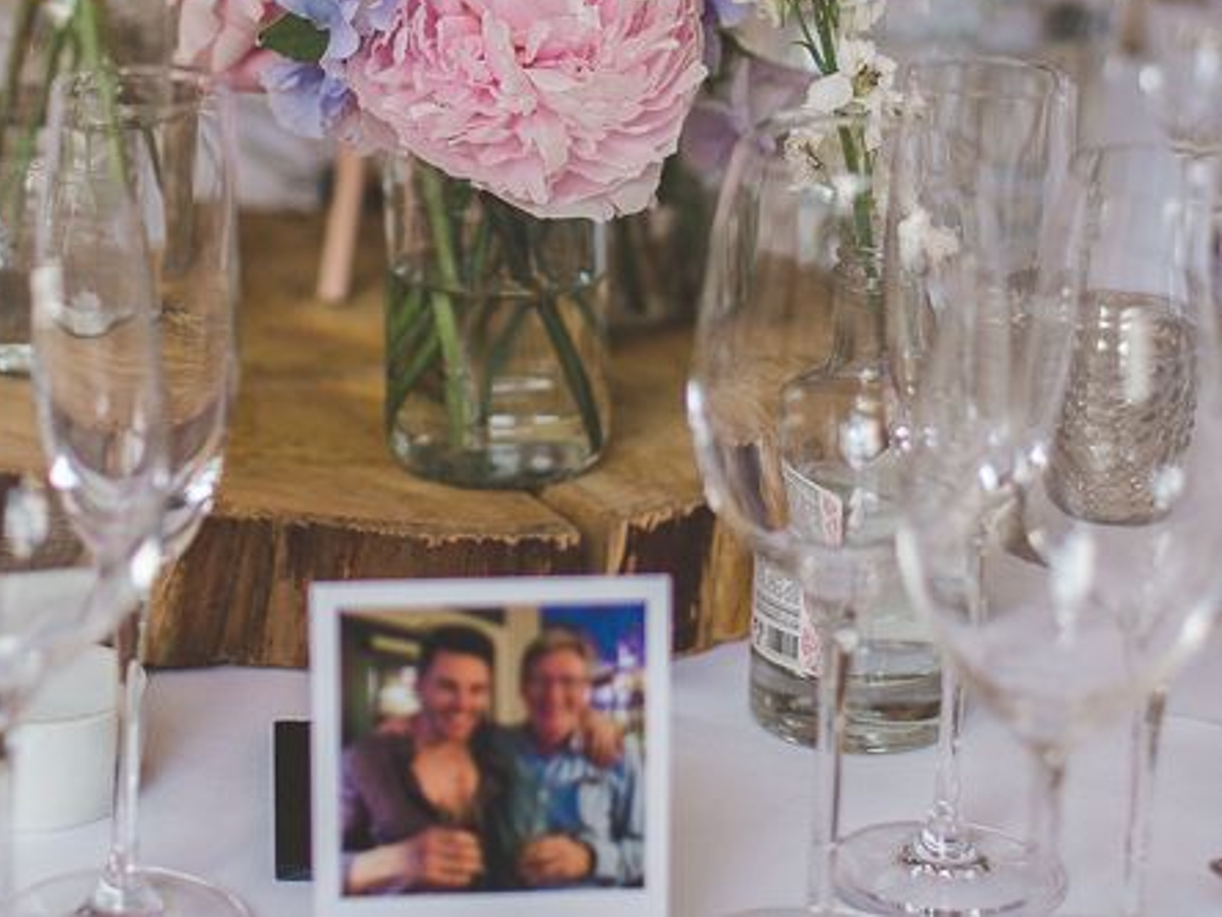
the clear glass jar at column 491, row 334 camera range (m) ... 1.3
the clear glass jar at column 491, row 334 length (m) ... 0.1
